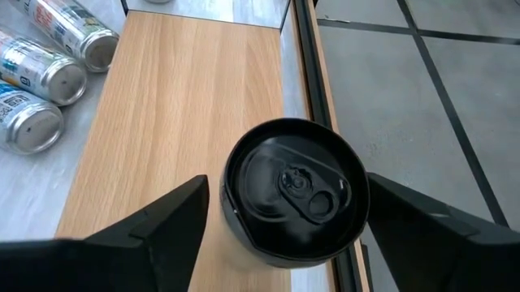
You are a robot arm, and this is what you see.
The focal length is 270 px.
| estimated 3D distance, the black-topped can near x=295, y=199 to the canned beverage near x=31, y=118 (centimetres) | 27.9 |
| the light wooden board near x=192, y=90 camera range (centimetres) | 29.3 |
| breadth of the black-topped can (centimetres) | 5.4 |
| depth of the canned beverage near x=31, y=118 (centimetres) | 24.7 |
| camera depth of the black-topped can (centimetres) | 9.1 |
